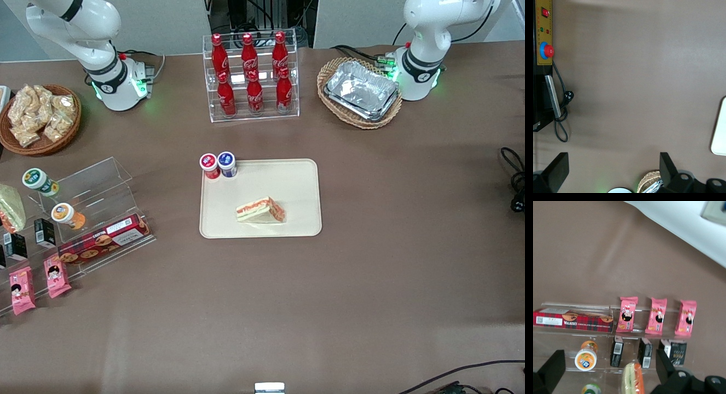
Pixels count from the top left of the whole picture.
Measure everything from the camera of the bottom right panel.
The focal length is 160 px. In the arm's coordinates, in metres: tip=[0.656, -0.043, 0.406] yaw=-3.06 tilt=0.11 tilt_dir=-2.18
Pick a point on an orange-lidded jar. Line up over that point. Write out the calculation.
Orange-lidded jar: pixel (585, 357)
Spot straight below the gripper: (611, 307)
Error right in the image ≈ -0.068 m
Error up in the image ≈ -0.110 m
Image right, in the arm's axes = (cos(yaw), sin(yaw)) = (cos(-3.06), sin(-3.06)) = (-0.997, -0.082)
Image up, in the arm's axes = (-sin(yaw), cos(yaw)) = (0.082, -0.997)
Move = error right × image right + error up × image up = -0.068 × (-0.997, -0.082) + (-0.110) × (0.082, -0.997) = (0.059, 0.115) m
Goal = tip + move = (0.656, -0.043) + (0.059, 0.115) = (0.715, 0.072) m
Distance to move = √(0.059² + 0.115²) = 0.129 m
Lined up before moving (within 0.02 m)? 0.129 ≥ 0.02, so no
